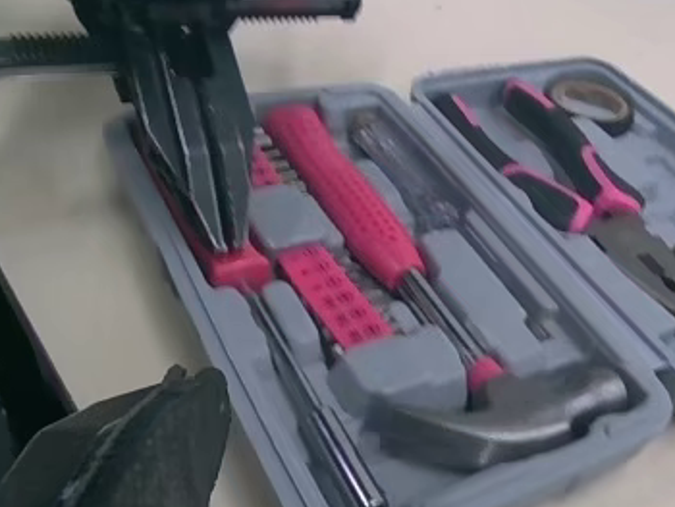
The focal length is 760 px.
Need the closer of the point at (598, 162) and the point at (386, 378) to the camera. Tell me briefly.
The closer one is the point at (386, 378).
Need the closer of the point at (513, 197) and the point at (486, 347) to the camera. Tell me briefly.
The closer one is the point at (486, 347).
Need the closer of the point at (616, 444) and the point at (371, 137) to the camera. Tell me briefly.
The closer one is the point at (616, 444).
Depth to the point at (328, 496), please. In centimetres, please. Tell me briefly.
I'd say 18.6 centimetres.
